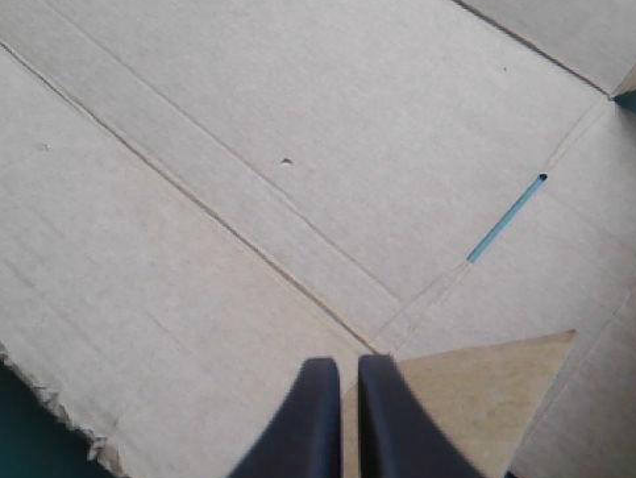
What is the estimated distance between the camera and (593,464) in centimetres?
24.1

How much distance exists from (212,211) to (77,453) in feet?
0.353

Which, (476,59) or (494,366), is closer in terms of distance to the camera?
(494,366)

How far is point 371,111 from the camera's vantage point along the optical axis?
313 mm

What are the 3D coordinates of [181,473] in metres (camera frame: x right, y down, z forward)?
(-0.047, 0.081, 0.230)

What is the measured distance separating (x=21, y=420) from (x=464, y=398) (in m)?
0.159

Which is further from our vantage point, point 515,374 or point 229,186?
point 229,186

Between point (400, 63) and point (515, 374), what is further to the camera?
point (400, 63)

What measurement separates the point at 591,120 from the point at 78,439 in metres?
0.266

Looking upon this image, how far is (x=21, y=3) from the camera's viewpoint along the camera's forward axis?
0.334 metres

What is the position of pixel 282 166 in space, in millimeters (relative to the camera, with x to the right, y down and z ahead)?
(-16, -33, 296)

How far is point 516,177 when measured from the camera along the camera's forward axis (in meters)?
0.298

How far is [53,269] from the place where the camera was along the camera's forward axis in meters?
0.268

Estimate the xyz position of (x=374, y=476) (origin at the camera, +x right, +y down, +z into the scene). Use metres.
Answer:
(0.008, 0.031, 0.086)

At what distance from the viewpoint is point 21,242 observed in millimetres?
273

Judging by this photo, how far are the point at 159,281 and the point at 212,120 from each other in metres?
0.083

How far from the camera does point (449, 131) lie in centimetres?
30.9

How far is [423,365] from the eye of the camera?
0.243 meters

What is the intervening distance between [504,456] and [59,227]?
0.202 m

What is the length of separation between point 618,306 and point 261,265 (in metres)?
0.150

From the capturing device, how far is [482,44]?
1.098ft
